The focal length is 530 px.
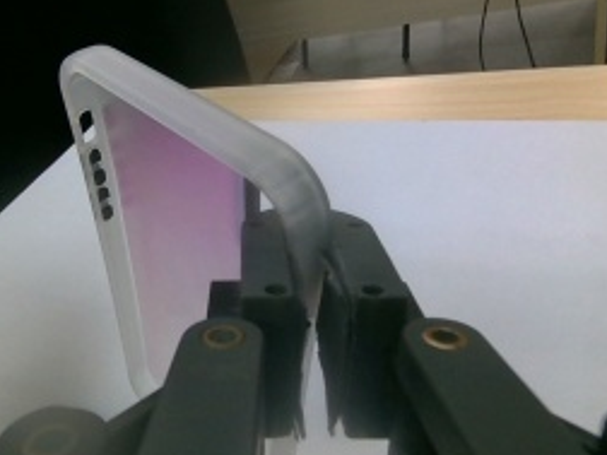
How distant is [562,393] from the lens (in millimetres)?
232

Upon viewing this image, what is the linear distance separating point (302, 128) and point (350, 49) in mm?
1742

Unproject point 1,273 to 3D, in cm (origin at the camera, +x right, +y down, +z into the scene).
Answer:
(-26.3, 4.0, 43.1)

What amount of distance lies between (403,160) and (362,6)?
1272mm

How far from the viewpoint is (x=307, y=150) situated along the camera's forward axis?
1.387 ft

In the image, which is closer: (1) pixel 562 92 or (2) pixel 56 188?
(1) pixel 562 92

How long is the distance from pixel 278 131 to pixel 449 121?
0.463 feet

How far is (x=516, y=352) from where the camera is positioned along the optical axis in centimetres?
25.1

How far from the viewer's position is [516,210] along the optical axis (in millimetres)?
313

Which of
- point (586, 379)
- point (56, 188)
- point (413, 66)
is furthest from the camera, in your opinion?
point (413, 66)

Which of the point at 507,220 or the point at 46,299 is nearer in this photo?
the point at 507,220

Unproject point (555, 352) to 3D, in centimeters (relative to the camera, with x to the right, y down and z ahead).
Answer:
(11.2, 5.6, 24.6)

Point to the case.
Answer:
(167,208)

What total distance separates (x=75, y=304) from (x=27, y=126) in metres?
0.831

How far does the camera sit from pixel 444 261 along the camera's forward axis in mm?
301

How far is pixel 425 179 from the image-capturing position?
35.5 cm

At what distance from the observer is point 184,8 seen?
51.19 inches

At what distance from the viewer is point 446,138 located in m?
0.379
